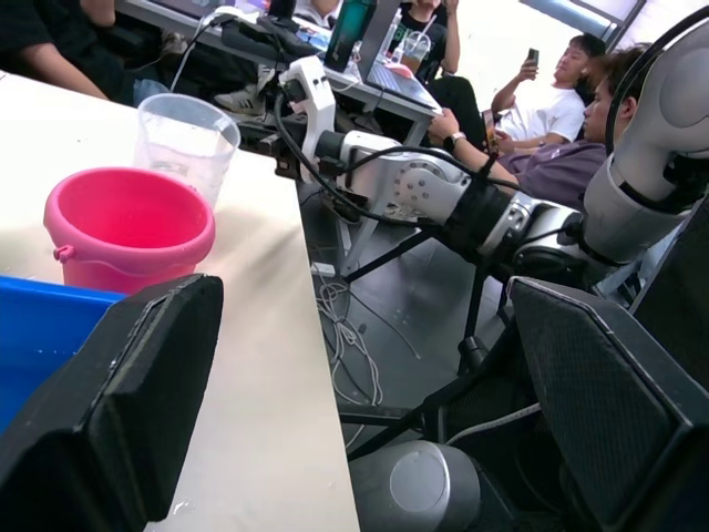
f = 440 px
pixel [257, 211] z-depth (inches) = 19.2
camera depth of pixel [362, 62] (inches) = 45.0
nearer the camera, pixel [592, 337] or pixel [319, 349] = pixel [592, 337]
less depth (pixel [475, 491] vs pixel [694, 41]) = pixel [694, 41]
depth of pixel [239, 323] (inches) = 14.5
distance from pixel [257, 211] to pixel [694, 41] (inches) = 15.5
